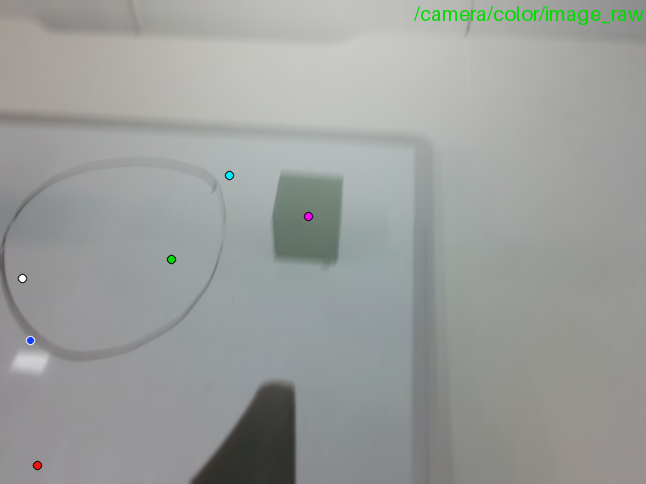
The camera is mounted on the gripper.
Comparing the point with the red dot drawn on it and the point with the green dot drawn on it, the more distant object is the point with the green dot drawn on it.
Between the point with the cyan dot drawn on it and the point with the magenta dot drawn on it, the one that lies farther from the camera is the point with the cyan dot drawn on it.
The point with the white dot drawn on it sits 48.3 cm from the camera.
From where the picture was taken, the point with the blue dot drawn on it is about 44.4 cm away.
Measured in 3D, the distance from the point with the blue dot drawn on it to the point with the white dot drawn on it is 6.3 cm.
